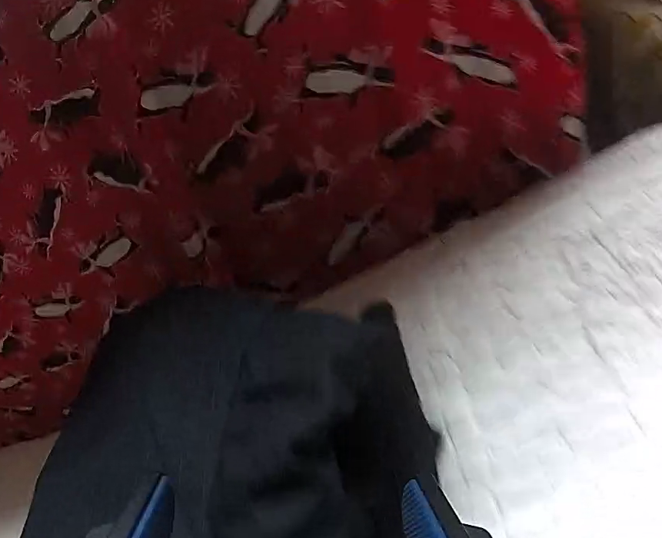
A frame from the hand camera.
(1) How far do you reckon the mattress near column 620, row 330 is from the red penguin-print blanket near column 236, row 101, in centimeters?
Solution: around 21.3 cm
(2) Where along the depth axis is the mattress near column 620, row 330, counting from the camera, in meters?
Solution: around 0.161 m
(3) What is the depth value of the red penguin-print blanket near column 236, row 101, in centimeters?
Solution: around 24.1 cm
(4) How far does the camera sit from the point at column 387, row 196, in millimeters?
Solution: around 284 mm
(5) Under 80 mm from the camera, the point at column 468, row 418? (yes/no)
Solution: no
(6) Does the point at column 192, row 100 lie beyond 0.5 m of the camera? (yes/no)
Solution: no
